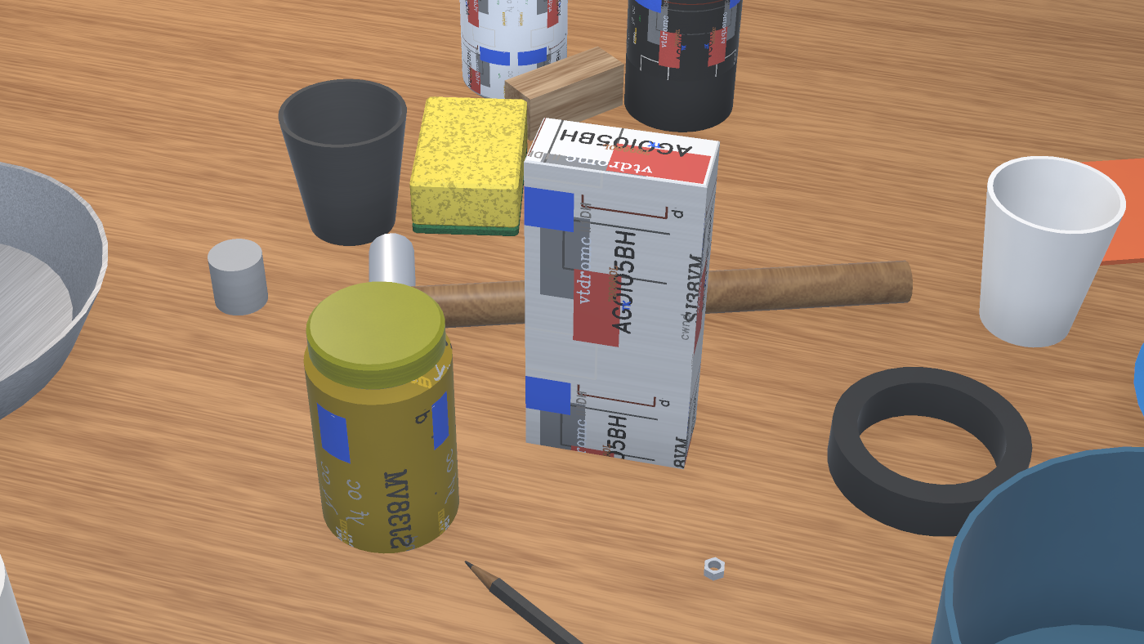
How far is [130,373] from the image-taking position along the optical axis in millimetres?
881

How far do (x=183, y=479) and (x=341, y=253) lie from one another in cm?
20.3

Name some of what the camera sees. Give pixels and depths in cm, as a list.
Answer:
- cylinder [238,276]: 90.2 cm
- cup [1038,259]: 85.9 cm

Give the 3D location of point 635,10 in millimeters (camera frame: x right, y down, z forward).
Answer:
(42, -205, 1041)

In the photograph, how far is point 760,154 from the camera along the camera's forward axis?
41.61 inches

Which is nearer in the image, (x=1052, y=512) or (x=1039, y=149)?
(x=1052, y=512)

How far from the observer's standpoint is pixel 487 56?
42.45 inches

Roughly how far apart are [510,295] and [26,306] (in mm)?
282

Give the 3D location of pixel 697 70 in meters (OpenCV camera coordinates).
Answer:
(0.083, -0.166, 1.047)

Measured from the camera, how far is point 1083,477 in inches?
26.93

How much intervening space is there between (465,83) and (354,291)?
413 millimetres

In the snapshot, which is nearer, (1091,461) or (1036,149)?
(1091,461)

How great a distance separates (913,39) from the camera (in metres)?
1.18

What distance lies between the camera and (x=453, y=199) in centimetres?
96.5

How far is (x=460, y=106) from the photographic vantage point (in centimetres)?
102.7

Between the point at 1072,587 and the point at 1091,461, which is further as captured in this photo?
the point at 1072,587

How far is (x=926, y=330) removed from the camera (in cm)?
91.8

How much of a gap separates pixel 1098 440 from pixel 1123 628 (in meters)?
0.13
